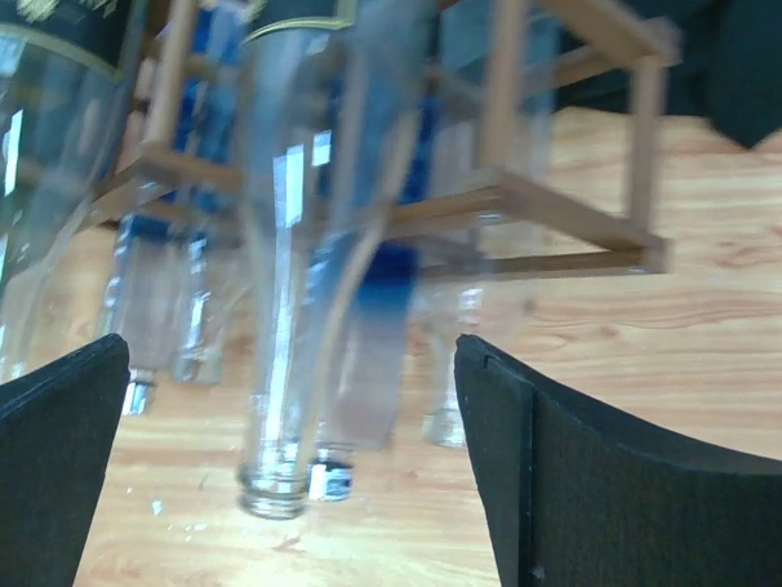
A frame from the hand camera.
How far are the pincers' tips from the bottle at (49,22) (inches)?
8.0 inches
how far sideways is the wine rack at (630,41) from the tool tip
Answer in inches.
6.5 inches to the right
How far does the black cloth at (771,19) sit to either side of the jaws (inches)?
12.3 inches to the right
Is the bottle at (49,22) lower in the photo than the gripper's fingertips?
no
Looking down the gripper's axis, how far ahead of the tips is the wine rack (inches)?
7.3 inches
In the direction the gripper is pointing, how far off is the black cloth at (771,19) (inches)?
11.3 inches
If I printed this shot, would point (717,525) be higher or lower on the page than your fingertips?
lower
